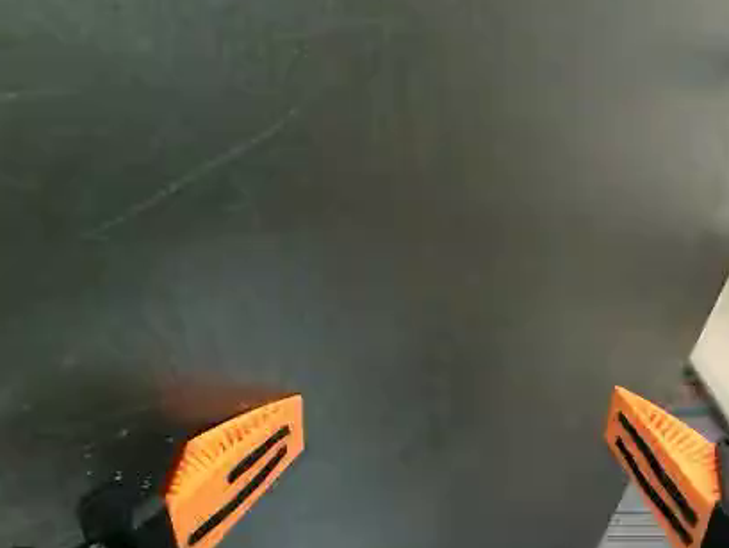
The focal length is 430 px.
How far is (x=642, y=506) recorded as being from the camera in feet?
3.025

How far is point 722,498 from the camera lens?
3.80 inches

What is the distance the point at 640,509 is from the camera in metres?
0.916

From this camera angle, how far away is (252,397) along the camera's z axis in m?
0.162
